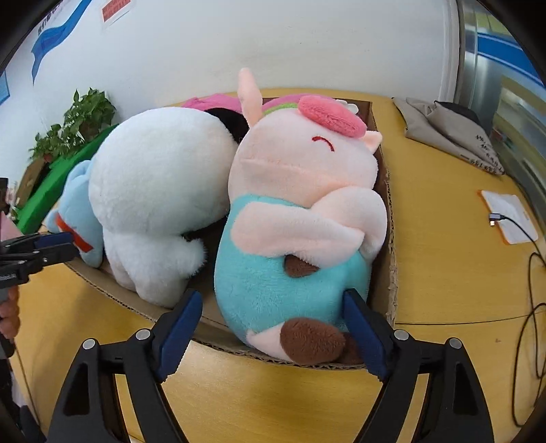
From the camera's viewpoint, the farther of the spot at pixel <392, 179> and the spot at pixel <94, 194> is the spot at pixel <392, 179>.
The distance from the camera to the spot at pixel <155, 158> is 132mm.
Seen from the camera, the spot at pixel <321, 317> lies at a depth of 103mm.
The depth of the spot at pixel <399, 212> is 242mm.
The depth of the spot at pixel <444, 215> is 225mm.
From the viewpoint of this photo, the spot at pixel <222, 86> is 715mm away.
